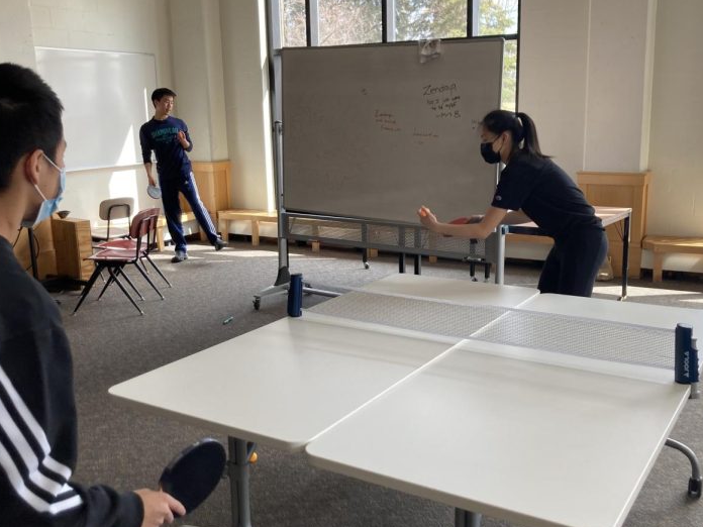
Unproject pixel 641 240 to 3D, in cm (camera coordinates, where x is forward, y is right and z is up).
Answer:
(589, 241, 19)

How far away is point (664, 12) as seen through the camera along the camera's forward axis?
566 centimetres

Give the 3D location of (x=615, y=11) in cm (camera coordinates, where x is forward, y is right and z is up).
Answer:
(560, 208, 199)

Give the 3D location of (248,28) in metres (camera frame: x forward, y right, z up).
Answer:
(7.50, -1.08, 2.47)

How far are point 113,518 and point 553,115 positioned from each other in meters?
5.64

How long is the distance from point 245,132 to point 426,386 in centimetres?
644

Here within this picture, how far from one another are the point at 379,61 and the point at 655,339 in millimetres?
2795

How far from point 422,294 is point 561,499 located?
4.94ft

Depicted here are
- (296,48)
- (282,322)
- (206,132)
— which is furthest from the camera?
(206,132)

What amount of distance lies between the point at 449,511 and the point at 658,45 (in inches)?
184

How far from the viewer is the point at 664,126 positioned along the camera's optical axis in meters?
5.85

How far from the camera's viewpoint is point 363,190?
15.0 ft

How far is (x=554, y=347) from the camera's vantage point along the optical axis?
204 cm

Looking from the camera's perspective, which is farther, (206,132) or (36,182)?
(206,132)

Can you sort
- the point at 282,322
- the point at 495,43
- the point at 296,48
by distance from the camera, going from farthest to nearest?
the point at 296,48 > the point at 495,43 > the point at 282,322

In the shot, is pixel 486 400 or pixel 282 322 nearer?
pixel 486 400

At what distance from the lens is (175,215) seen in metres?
6.90

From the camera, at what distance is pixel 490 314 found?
7.80 ft

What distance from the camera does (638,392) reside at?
1.71 meters

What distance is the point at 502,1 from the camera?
6.40 m

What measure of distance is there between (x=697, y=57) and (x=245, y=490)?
520 cm

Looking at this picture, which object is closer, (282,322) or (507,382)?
(507,382)

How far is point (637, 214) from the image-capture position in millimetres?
5799
